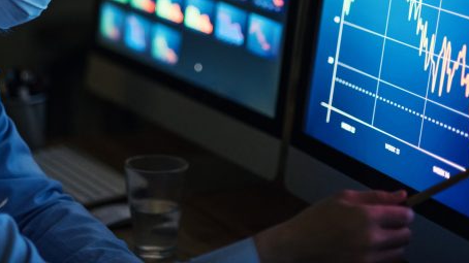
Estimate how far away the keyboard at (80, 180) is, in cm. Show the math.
Edge pixels: (37, 151), (120, 201)
Actual size ≈ 17.3 cm
Size in pixels = √((120 - 37)² + (201 - 151)²) = 97 px
Focal length ≈ 950 px
Distance from the camera = focal length × actual size / size in pixels = 950 × 17.3 / 97 = 169.4 cm
